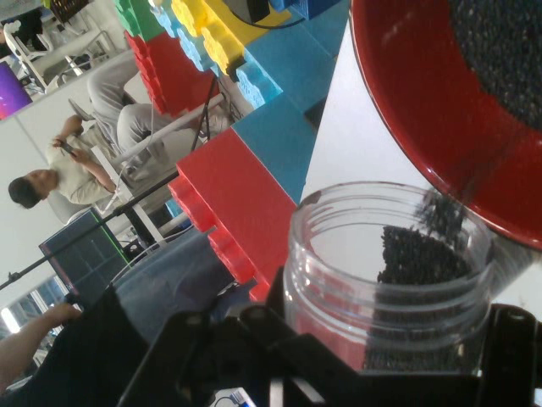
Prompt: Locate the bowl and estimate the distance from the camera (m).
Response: x=407, y=102, 0.26 m

